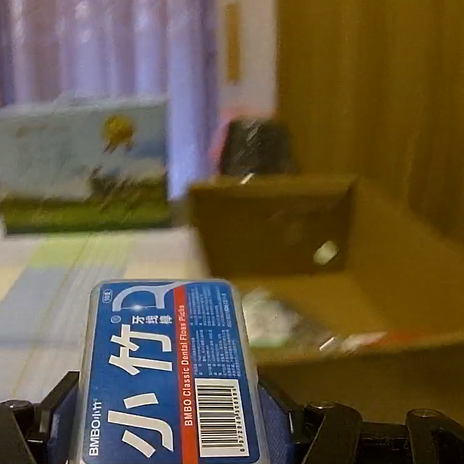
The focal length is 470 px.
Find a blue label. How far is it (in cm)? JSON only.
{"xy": [170, 399], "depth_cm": 11.7}
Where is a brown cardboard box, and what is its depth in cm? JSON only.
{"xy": [463, 314], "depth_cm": 32.7}
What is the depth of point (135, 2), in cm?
142.3
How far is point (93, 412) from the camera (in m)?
0.114
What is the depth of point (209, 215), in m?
0.546
